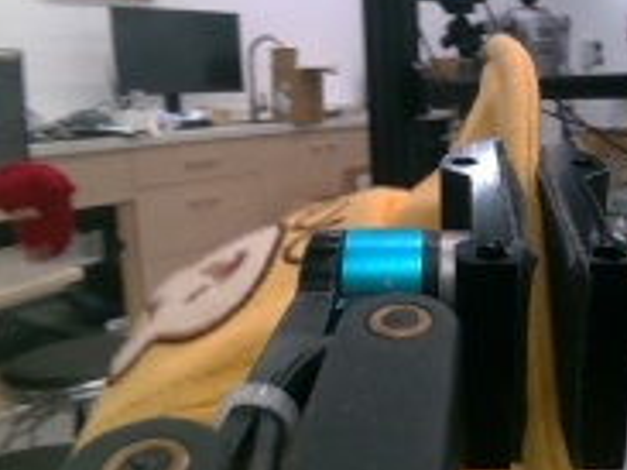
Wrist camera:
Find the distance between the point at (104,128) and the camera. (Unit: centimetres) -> About 300.7 centimetres.
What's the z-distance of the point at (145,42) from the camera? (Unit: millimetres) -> About 3349 millimetres.
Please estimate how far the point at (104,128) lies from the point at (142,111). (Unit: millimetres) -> About 261 millimetres.
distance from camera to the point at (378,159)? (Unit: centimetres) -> About 144.0 centimetres.
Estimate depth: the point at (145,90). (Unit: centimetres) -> About 335.4 centimetres.
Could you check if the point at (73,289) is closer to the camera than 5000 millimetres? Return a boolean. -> True
